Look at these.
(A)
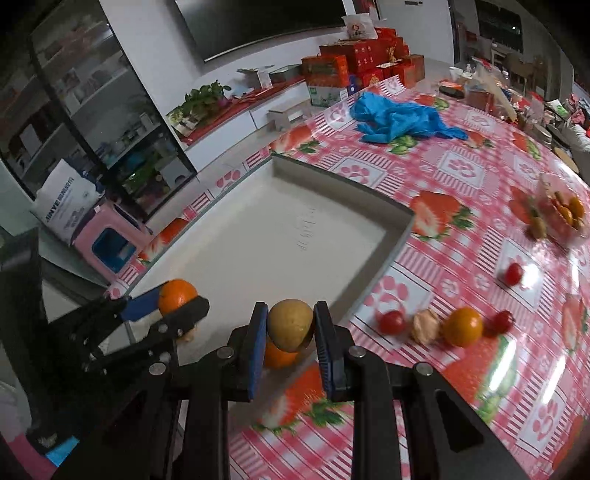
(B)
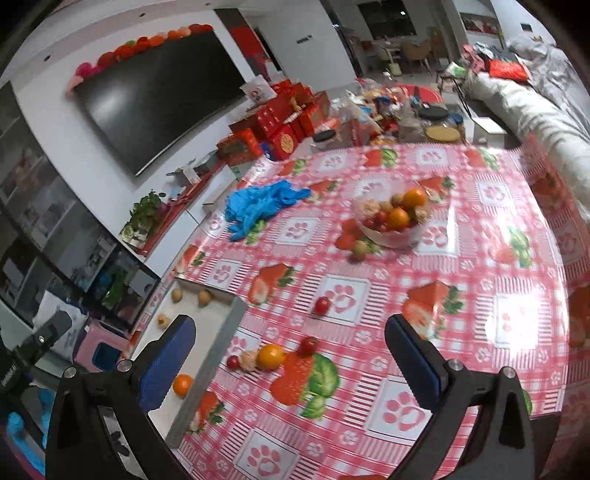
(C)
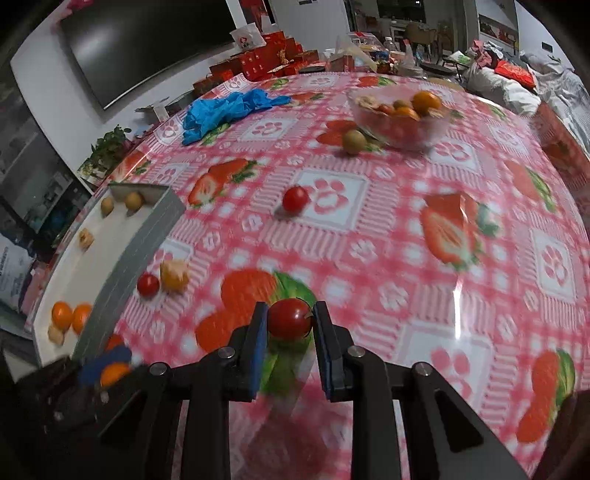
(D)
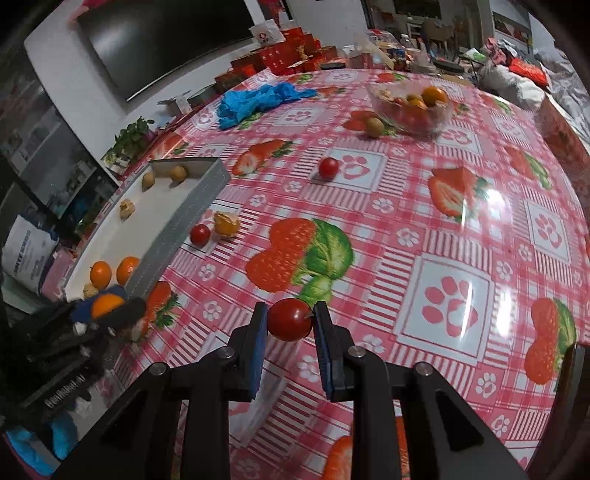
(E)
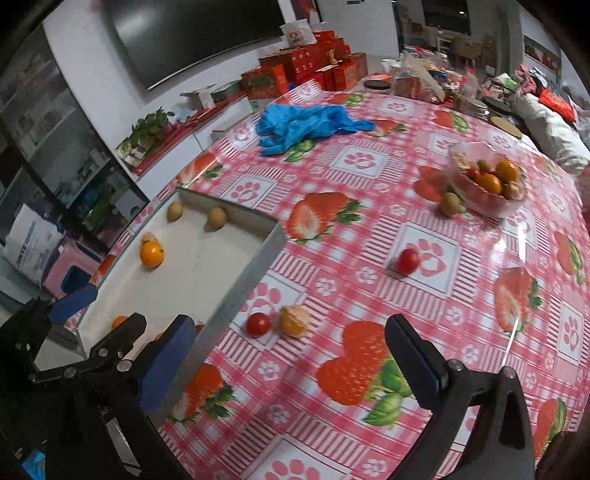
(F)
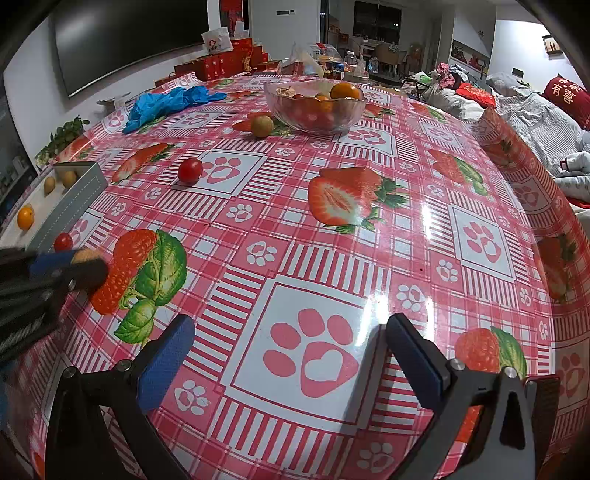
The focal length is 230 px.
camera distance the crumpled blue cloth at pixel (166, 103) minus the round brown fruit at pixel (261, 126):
9.0 centimeters
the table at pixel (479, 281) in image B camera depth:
21.6 centimeters
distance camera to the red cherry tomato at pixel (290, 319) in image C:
11.0 centimeters
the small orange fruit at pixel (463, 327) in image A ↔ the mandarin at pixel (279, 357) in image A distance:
14.4 centimeters
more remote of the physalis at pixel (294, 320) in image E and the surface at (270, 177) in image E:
the surface at (270, 177) in image E
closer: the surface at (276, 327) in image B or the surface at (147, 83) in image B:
the surface at (276, 327) in image B
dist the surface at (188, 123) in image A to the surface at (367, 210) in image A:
155.7 centimeters
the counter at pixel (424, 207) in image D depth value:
17.8 centimeters
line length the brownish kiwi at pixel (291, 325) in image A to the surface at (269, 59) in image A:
218.1 centimeters
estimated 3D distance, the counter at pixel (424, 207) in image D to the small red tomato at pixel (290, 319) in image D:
15.9 centimeters
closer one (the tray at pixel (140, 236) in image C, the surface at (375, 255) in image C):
the surface at (375, 255) in image C
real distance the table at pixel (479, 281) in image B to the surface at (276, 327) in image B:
29.5 centimeters
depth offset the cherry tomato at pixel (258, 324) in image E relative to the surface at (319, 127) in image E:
-15.9 centimeters
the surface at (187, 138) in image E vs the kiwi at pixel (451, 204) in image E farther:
the surface at (187, 138) in image E
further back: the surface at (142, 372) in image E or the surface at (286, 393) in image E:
the surface at (286, 393) in image E
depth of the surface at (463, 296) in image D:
12.8 centimeters
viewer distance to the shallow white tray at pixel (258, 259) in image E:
21.4 centimeters
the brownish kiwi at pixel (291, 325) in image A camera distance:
10.3 centimeters
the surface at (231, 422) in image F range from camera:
8.2 centimeters
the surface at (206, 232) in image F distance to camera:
15.0 centimeters
